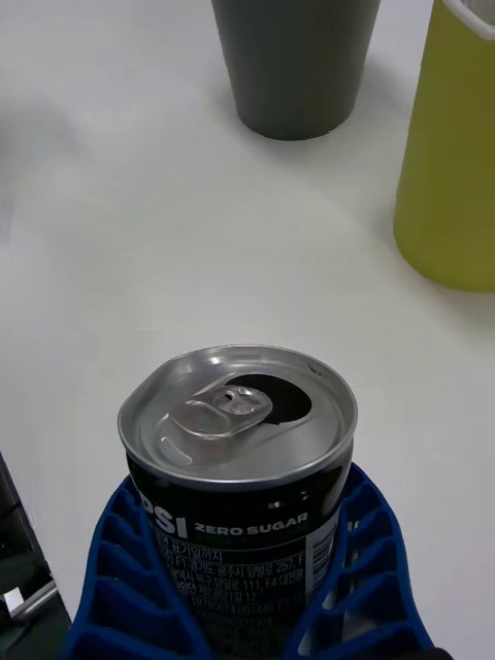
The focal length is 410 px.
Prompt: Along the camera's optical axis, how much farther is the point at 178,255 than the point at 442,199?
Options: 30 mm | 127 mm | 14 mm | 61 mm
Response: 127 mm

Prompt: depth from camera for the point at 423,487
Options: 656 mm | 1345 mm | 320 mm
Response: 320 mm

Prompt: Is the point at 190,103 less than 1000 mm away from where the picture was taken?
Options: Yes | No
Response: Yes

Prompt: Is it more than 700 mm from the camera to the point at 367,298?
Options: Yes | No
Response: No

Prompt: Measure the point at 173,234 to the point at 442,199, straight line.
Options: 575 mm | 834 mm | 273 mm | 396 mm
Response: 273 mm

